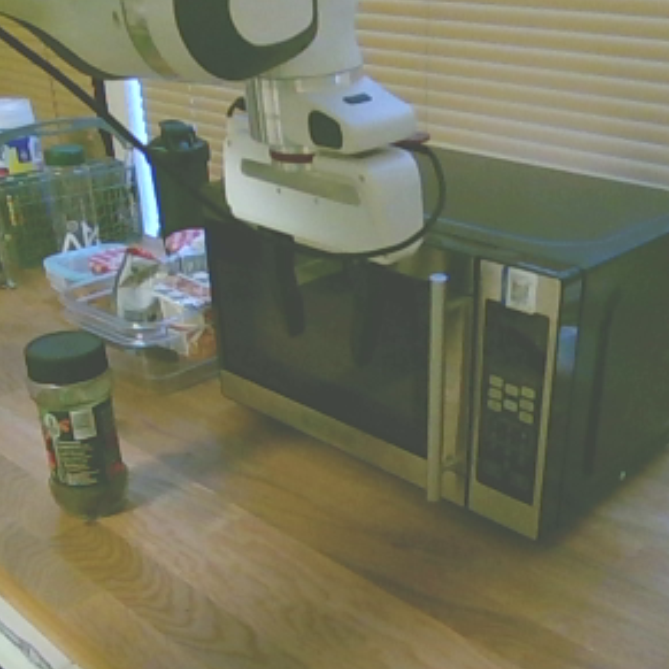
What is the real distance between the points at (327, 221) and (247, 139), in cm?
10.1
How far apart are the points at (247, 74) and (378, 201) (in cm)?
11.6
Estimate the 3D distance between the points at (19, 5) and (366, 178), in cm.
23.4
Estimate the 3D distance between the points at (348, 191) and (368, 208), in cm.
2.5
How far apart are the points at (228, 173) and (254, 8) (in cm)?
21.7
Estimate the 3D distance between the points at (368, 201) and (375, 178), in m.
0.02
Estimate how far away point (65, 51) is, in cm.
60.5
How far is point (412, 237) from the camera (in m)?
0.65
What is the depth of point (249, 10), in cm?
53.8
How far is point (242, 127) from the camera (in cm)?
71.5
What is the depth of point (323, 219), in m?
0.68
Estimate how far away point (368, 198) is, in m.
0.63
